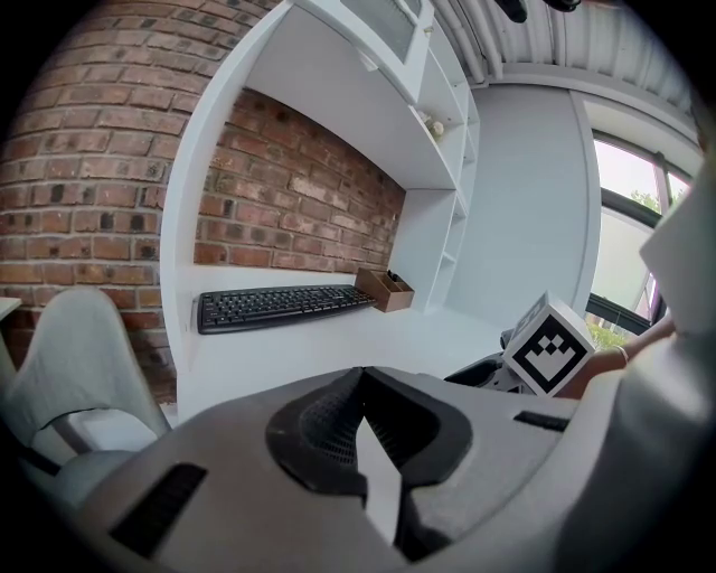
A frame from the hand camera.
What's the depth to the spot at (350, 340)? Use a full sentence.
The spot at (350, 340) lies at roughly 0.337 m from the camera.
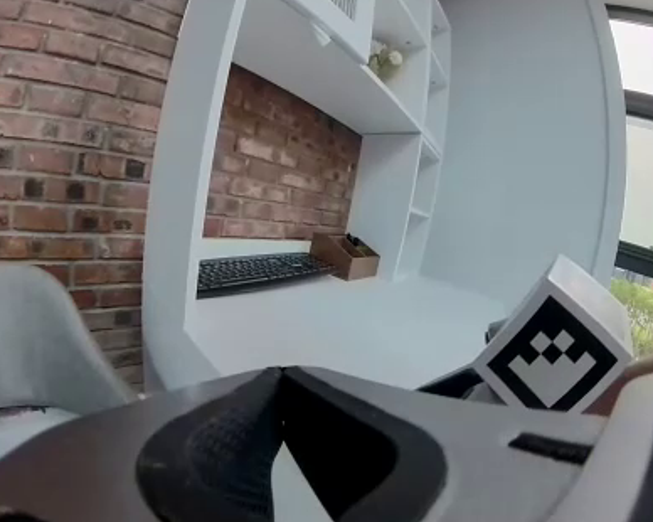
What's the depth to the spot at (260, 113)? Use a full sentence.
The spot at (260, 113) lies at roughly 0.635 m from the camera.
